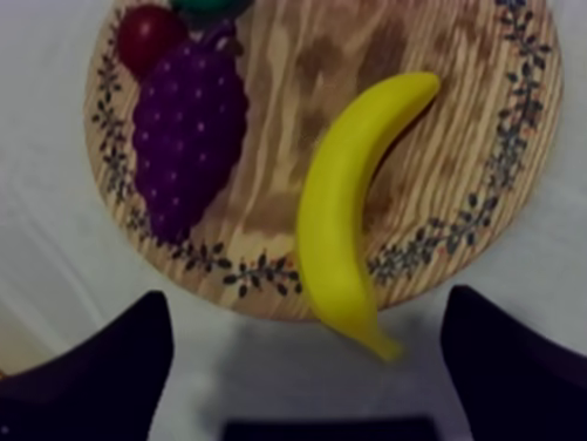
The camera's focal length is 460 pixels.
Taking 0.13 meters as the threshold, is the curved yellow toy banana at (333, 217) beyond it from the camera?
Yep

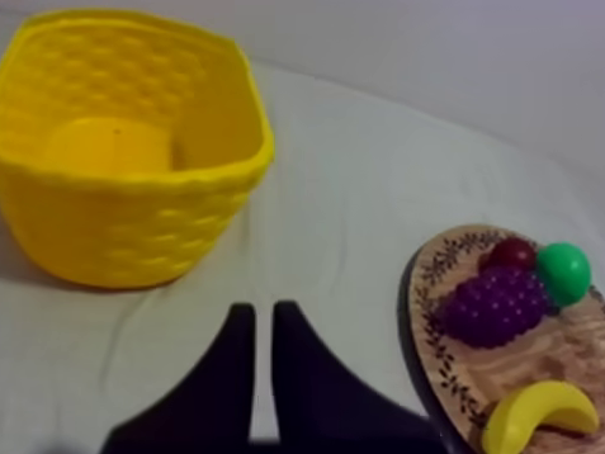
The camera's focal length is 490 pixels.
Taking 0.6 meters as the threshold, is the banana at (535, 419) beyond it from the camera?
Nope

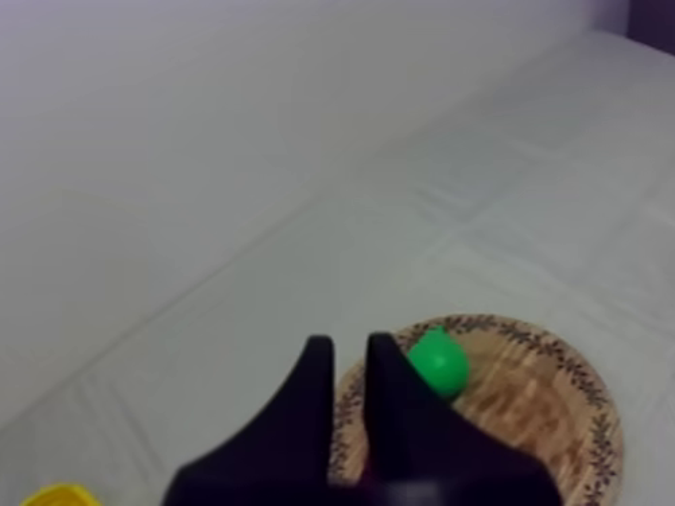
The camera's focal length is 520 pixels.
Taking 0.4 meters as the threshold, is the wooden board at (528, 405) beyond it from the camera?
Yep

